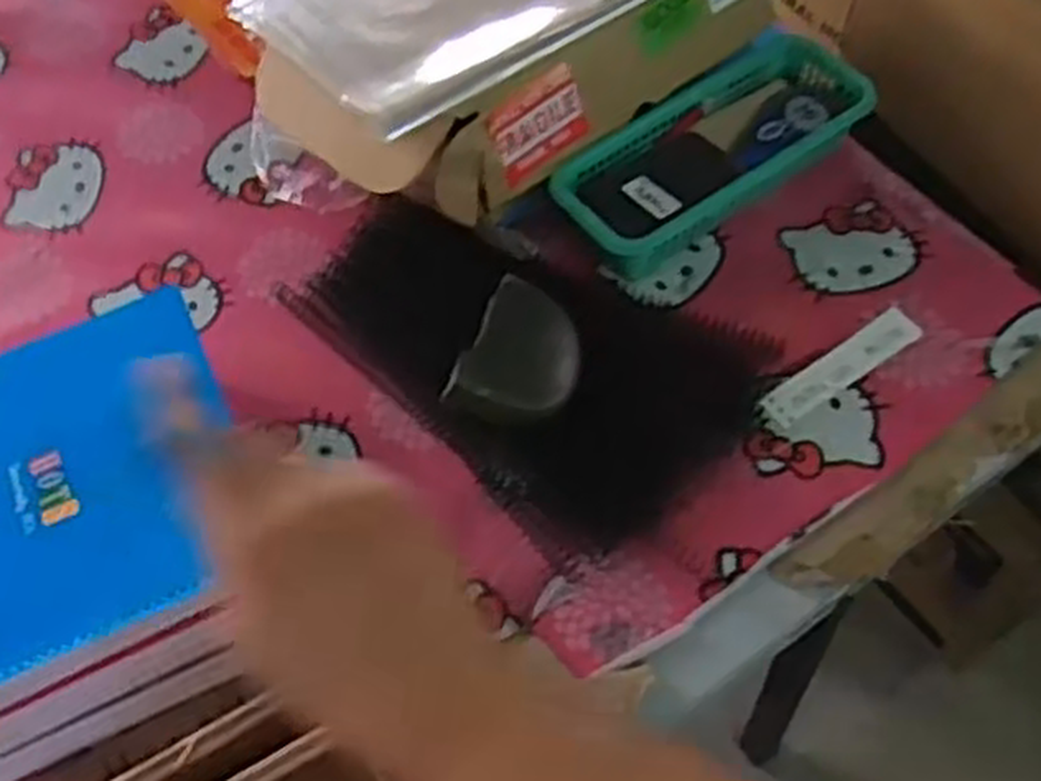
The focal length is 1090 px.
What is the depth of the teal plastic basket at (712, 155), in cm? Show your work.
Edges: (584, 233), (842, 59)
Real size ≈ 20.9 cm
Apparent size = √((842 - 584)² + (233 - 59)²) = 311 px
Distance = focal length · real size / apparent size = 1090 · 20.9 / 311 = 73.3 cm
